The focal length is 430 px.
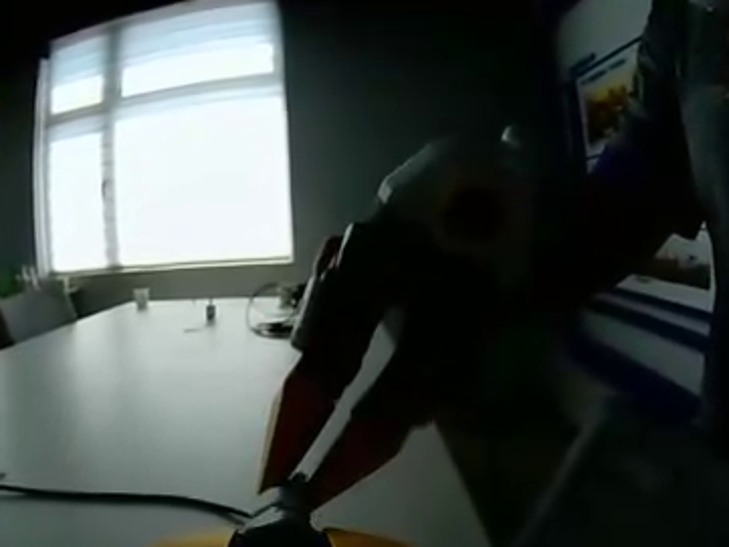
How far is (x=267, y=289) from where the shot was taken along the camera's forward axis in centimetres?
235.6

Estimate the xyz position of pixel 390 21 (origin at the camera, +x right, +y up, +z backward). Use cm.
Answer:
(23.2, 154.0, -229.1)

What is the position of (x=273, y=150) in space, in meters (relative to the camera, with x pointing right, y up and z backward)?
(-0.506, 0.737, -2.419)

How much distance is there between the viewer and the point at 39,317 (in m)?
1.284

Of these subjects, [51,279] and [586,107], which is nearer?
[586,107]

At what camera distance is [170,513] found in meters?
0.345

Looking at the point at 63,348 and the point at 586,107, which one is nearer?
the point at 63,348

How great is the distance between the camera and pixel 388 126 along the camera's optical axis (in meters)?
2.337

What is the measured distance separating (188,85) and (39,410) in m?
2.382

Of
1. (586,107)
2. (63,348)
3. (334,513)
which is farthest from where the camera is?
(586,107)

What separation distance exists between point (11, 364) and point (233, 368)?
0.640 metres

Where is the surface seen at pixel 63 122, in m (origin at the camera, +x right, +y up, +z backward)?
(-2.038, 1.192, -2.369)

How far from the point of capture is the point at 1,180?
2.309 m

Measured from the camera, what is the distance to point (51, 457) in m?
0.416

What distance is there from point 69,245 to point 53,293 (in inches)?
48.82

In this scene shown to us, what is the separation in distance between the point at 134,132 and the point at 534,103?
2.476 metres

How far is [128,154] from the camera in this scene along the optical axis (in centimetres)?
239.9

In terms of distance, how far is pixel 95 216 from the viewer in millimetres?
2426

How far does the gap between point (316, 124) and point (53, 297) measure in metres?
1.652

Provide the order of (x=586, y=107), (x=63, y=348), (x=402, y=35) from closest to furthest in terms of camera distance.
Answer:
(x=63, y=348), (x=586, y=107), (x=402, y=35)

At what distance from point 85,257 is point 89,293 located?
0.259 metres

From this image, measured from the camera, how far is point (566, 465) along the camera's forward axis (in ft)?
0.976
